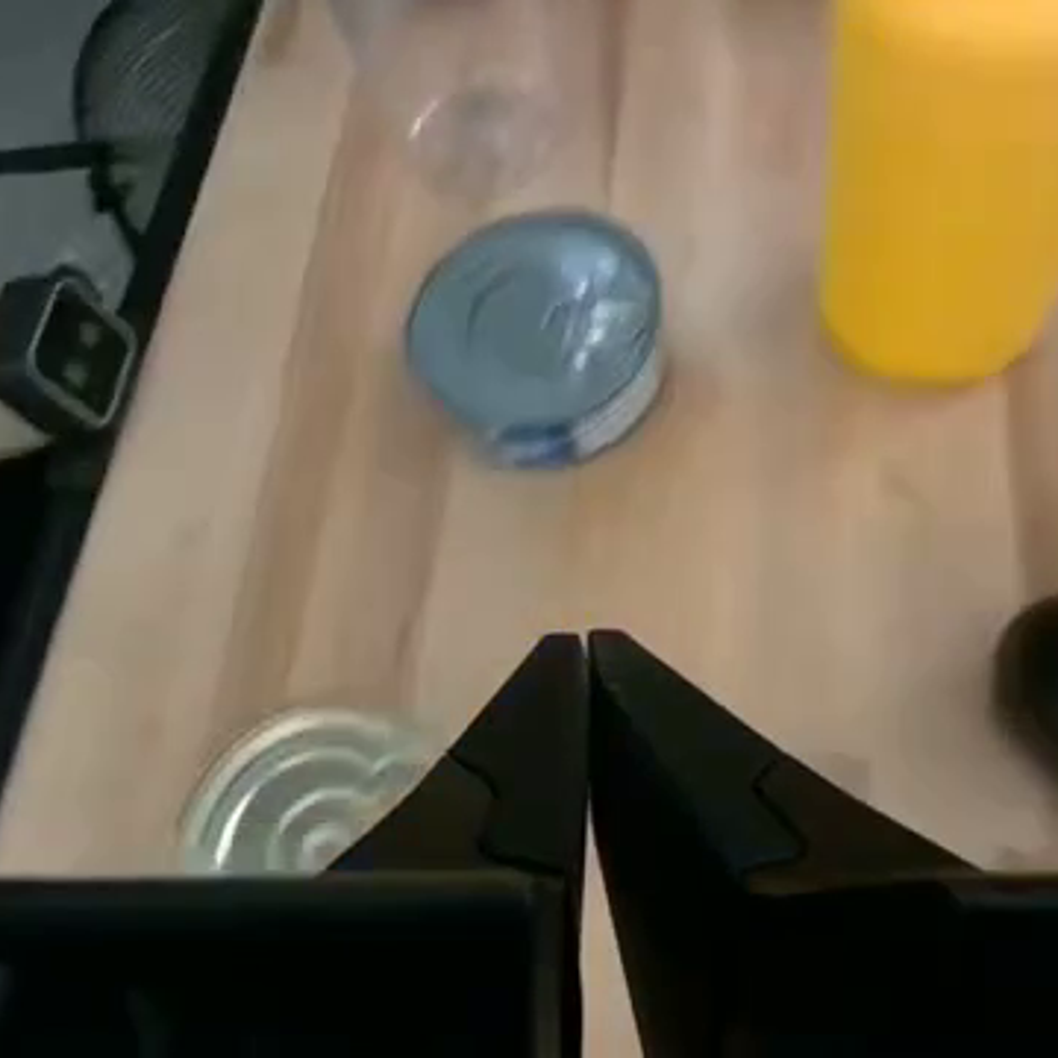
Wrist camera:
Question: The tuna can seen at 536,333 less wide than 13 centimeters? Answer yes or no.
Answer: Yes.

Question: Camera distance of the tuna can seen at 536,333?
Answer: Approximately 31.3 centimeters.

